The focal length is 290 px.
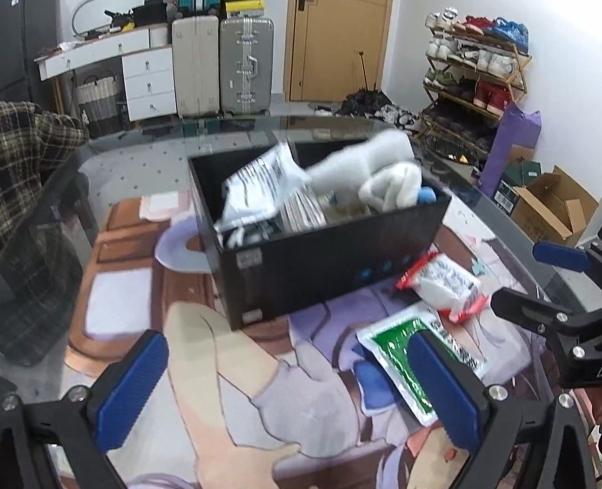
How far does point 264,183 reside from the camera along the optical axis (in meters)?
0.195

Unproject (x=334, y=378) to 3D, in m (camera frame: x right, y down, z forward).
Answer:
(0.021, 0.083, 0.164)

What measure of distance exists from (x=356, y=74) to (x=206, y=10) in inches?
56.50

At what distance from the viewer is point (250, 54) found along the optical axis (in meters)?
1.501

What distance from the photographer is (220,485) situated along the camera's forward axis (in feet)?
0.348

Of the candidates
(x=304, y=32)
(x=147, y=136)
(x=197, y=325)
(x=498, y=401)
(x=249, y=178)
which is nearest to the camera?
(x=498, y=401)

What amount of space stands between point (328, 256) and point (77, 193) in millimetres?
366

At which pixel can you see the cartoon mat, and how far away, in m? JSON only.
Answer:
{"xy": [244, 410], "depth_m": 0.143}

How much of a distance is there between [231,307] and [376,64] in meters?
2.740

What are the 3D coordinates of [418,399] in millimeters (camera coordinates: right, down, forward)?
(74, 95, 148)

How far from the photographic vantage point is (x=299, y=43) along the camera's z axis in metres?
1.924

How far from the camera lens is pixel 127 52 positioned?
123.3 centimetres

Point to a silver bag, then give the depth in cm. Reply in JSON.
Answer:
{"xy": [263, 186], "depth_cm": 19.2}

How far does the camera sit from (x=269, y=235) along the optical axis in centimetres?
17.7

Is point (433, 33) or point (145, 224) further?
point (433, 33)

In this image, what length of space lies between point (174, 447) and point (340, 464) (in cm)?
9.3

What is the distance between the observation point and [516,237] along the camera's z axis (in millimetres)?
311

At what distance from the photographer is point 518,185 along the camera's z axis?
1.049 meters

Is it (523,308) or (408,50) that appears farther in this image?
(408,50)

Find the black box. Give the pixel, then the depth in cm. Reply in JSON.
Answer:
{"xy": [328, 260], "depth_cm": 17.5}
